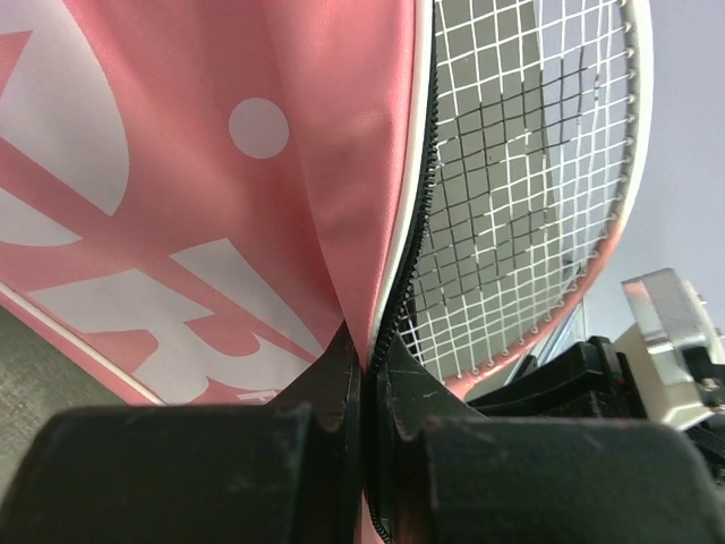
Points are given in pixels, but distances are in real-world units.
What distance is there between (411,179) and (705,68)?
57.4 centimetres

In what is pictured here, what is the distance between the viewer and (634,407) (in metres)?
0.226

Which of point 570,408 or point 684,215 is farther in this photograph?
point 684,215

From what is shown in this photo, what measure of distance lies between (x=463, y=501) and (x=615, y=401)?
0.238m

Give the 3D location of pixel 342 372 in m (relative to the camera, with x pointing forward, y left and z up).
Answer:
(0.098, 0.006, -0.022)

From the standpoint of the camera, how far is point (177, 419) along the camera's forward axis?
0.034 m

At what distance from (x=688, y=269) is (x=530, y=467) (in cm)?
75.6

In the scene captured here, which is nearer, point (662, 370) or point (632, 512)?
point (632, 512)

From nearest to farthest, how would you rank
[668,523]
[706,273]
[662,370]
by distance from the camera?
[668,523] < [662,370] < [706,273]

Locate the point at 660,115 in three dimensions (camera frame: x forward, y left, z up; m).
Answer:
(0.545, -0.365, 0.196)

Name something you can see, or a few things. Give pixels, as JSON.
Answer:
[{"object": "racket bag", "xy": [170, 170]}]

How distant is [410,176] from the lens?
110 mm

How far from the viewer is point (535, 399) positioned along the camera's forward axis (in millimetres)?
253

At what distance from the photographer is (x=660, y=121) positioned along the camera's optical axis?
549mm

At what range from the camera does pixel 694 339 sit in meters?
0.184

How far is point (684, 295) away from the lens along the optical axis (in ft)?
0.643

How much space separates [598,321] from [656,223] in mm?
223

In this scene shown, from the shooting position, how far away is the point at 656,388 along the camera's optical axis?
8.38 inches
